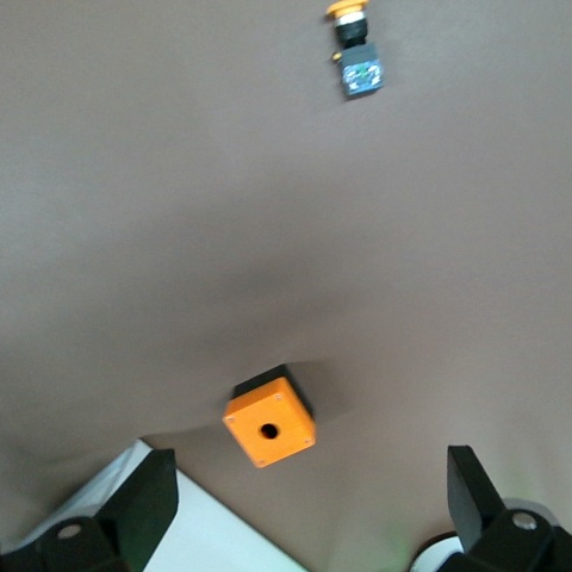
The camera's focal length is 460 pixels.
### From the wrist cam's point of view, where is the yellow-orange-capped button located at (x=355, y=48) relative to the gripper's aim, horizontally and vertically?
1.0 inches right, then 9.6 inches up

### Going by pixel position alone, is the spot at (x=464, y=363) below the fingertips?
no

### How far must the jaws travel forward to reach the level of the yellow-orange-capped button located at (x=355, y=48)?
10.8 inches

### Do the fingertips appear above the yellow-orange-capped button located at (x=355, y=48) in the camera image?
no

